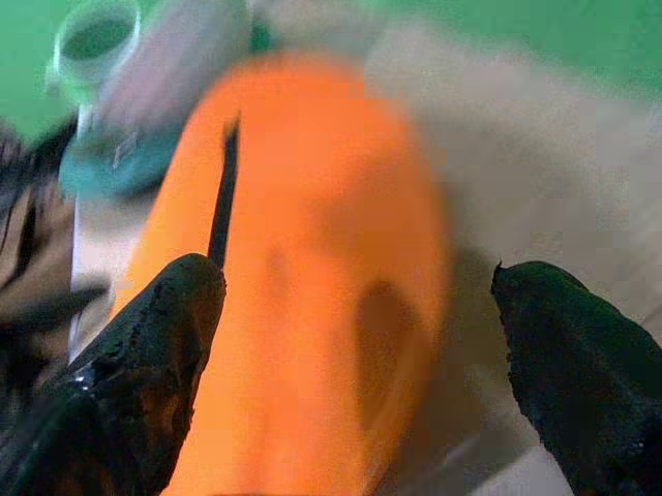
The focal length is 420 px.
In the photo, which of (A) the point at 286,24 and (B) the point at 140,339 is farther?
(A) the point at 286,24

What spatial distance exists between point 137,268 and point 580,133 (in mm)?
237

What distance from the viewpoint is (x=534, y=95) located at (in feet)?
0.629

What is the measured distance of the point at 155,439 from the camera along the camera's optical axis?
64mm

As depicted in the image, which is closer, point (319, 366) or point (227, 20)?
point (319, 366)

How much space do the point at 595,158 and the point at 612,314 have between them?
0.112m

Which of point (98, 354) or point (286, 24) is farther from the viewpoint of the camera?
point (286, 24)

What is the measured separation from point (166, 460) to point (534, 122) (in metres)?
0.186

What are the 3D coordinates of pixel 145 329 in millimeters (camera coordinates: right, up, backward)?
(-29, -13, -66)

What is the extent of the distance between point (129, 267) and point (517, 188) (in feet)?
0.719

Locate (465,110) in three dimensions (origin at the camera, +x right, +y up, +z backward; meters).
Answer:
(0.068, 0.067, -0.207)

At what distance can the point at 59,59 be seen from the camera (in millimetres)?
352

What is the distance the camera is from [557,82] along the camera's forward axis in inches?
7.38

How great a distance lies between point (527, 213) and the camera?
157mm

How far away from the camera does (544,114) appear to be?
0.600 feet

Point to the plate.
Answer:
(311, 269)

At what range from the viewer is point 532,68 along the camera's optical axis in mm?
198

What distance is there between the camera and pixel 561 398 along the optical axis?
0.071 meters
